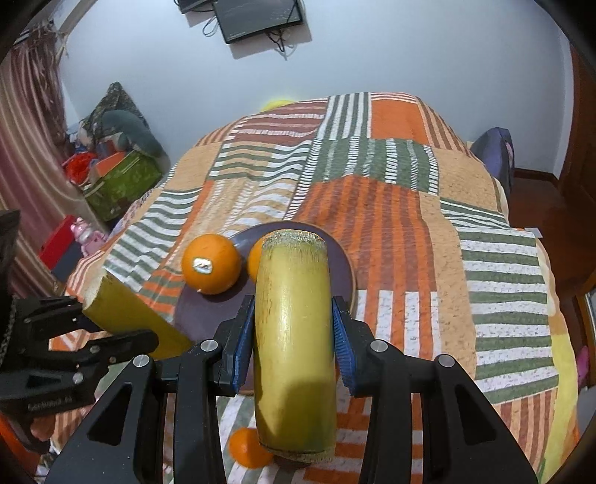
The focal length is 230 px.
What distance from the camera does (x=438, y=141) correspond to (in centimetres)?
34.1

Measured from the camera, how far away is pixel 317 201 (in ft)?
0.977

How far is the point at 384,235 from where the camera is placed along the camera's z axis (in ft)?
0.785

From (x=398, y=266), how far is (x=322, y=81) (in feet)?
3.753

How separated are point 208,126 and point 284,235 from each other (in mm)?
1418

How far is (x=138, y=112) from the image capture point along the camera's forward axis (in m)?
1.108

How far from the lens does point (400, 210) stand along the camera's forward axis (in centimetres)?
28.3

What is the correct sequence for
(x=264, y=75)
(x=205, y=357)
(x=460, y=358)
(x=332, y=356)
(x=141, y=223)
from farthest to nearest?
(x=264, y=75), (x=141, y=223), (x=460, y=358), (x=332, y=356), (x=205, y=357)

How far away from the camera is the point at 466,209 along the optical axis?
0.266 meters

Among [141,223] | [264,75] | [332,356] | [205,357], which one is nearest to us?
[205,357]

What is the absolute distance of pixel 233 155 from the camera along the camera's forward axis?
41.8 centimetres

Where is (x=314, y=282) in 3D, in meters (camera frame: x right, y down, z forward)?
(0.011, 0.016, 0.105)

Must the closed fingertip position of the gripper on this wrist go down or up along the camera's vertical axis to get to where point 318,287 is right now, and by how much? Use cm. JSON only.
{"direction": "up", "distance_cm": 1.8}

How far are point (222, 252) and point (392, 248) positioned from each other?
174 mm

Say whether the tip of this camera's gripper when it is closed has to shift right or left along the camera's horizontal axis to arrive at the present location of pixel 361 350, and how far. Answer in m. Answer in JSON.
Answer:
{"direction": "right", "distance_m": 0.024}

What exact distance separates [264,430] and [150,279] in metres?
0.314

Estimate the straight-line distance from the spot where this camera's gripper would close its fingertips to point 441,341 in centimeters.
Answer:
12.5

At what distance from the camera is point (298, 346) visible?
8.7 centimetres

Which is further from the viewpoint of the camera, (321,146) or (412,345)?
(321,146)

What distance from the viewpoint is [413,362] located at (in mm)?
67

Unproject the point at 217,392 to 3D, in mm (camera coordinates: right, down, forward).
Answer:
(-25, 50, 64)

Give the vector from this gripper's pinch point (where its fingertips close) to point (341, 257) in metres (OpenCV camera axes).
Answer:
(0.046, -0.027, 0.085)

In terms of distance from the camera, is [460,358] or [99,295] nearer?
[99,295]

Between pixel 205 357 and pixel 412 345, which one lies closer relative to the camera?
pixel 205 357

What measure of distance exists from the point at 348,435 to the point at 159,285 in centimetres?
29.4

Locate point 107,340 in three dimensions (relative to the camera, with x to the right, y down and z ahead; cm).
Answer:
(-11.7, 6.0, 10.2)

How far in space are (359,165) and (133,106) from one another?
5.311 ft
